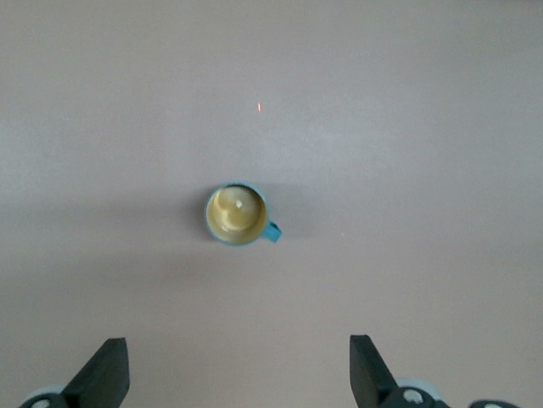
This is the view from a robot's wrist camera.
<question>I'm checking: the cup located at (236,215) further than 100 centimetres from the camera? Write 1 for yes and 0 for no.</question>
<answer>0</answer>
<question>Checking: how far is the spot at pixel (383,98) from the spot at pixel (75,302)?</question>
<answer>55.5 centimetres</answer>
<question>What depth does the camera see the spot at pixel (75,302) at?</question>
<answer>55.9 centimetres</answer>
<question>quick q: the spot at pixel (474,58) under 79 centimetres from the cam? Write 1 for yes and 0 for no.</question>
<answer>1</answer>
